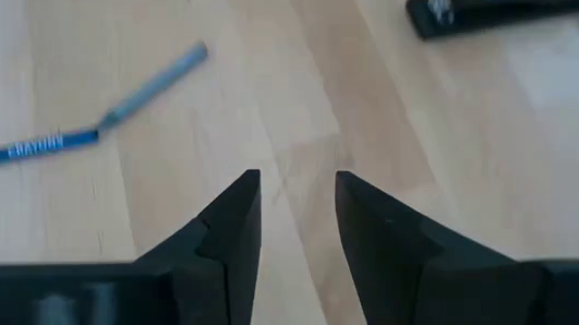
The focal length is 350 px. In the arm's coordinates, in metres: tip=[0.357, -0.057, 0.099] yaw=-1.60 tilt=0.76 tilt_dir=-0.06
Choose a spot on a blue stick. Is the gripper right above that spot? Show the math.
Blue stick: at (21, 148)
Going straight down, the gripper lands at: (283, 229)
Offset right in the picture: about -0.160 m
Offset up in the picture: about 0.044 m
Picture right, in the arm's axes = (cos(yaw), sin(yaw)) = (cos(-1.60), sin(-1.60)) = (-0.029, -1.000)
Picture up, in the arm's axes = (-sin(yaw), cos(yaw)) = (1.000, -0.029)
Move = offset right * picture right + offset up * picture up = -0.160 * (-0.029, -1.000) + 0.044 * (1.000, -0.029) = (0.049, 0.159) m
New position = tip + move = (0.357, -0.057) + (0.049, 0.159) = (0.406, 0.102) m
Length of the move = sqrt(0.049^2 + 0.159^2) = 0.166 m
Lined up (within 0.02 m)? 0.166 >= 0.02, so no
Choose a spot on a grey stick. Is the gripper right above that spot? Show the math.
Grey stick: at (154, 84)
Going straight down, the gripper lands at: (283, 229)
Offset right in the picture: about -0.085 m
Offset up in the picture: about 0.090 m
Picture right, in the arm's axes = (cos(yaw), sin(yaw)) = (cos(-1.60), sin(-1.60)) = (-0.029, -1.000)
Picture up, in the arm's axes = (-sin(yaw), cos(yaw)) = (1.000, -0.029)
Move = offset right * picture right + offset up * picture up = -0.085 * (-0.029, -1.000) + 0.090 * (1.000, -0.029) = (0.092, 0.082) m
New position = tip + move = (0.357, -0.057) + (0.092, 0.082) = (0.449, 0.025) m
Length of the move = sqrt(0.092^2 + 0.082^2) = 0.123 m
Lined up (within 0.02 m)? 0.123 >= 0.02, so no
